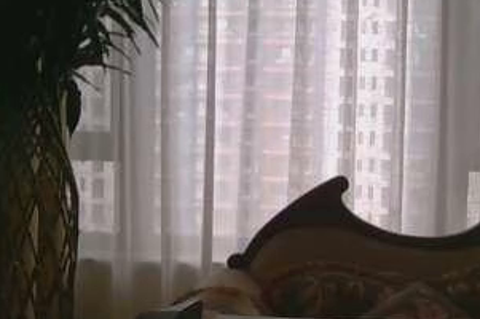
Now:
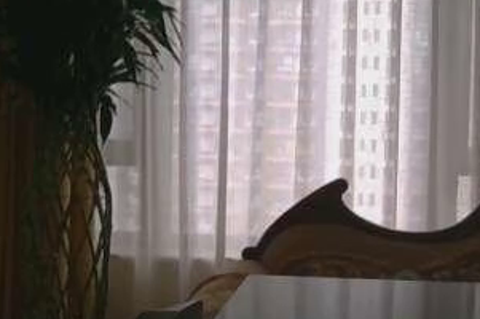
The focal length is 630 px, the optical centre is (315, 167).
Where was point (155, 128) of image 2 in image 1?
[134, 119]
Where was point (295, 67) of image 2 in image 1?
[291, 57]
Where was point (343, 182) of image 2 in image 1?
[343, 180]
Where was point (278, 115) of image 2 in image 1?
[270, 105]
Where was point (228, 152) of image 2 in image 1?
[216, 144]
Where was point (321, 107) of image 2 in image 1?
[318, 96]
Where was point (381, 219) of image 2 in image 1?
[385, 218]
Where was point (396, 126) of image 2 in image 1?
[400, 117]
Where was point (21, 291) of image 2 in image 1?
out of view
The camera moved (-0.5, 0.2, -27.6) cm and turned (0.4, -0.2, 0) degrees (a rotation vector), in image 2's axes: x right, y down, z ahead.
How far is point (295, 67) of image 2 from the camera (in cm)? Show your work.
Same point in image 1: (291, 57)
Lens distortion: small
Without the rotation = (291, 57) rotated by (-0.4, 0.2, 0) degrees = (293, 62)
Parallax in y = 62 - 67 = -5 px, too small to triangulate
Estimated depth: about 279.6 cm
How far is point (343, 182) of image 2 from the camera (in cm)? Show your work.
Same point in image 1: (343, 180)
Lens distortion: small
Without the rotation = (343, 180) rotated by (-0.4, 0.2, 0) degrees = (345, 184)
Parallax in x = 345 - 343 = 2 px, too small to triangulate
Estimated depth: about 224.1 cm
